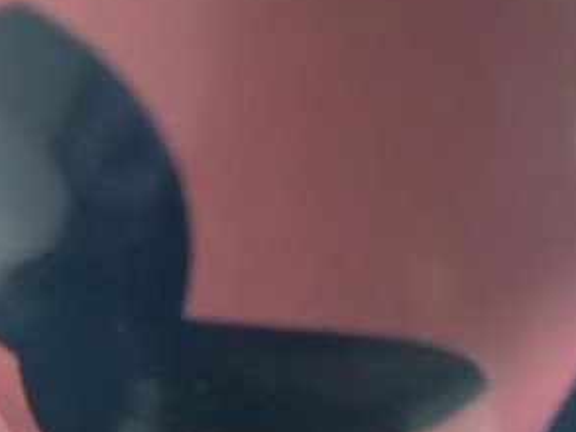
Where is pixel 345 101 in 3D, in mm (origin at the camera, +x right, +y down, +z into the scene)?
(3, -6, 43)

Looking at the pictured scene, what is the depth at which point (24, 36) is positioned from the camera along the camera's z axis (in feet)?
0.141

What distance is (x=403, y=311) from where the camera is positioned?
0.055 meters

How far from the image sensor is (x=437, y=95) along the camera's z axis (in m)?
0.044

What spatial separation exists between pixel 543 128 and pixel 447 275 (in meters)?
0.012

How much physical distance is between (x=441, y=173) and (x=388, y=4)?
1.1cm

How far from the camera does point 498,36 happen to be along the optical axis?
4.2cm

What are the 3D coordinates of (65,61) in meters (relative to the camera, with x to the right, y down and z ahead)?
(-0.013, -0.009, 0.043)

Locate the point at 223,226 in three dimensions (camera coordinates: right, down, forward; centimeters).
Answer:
(-0.4, 0.1, 4.9)

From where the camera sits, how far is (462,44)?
0.042 metres

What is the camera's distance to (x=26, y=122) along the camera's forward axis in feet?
0.154

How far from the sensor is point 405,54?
4.2cm

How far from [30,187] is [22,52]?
0.010 m

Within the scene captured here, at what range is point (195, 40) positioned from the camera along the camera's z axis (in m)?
0.041

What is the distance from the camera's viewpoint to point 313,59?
0.137 ft

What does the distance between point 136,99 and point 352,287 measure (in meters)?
0.019
